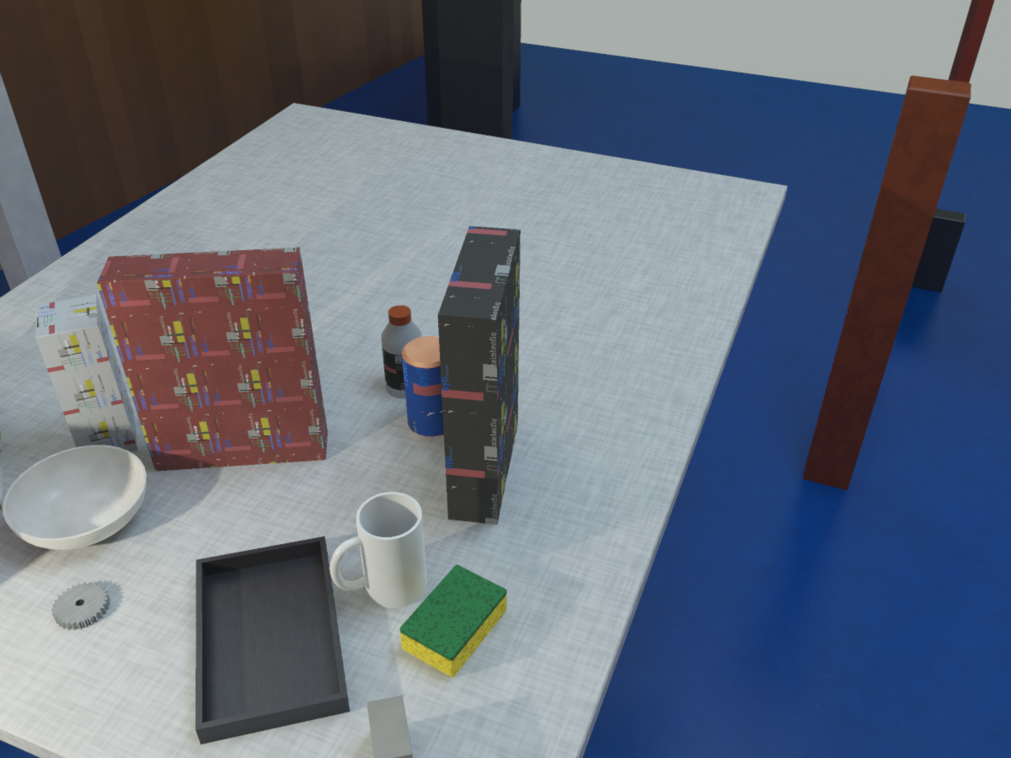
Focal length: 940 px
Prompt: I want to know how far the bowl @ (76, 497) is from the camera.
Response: 3.8 feet.

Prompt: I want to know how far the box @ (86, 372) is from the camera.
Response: 3.7 feet.

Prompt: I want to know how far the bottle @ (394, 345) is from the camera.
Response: 4.1 feet.

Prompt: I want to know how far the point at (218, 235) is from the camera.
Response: 5.4 feet.

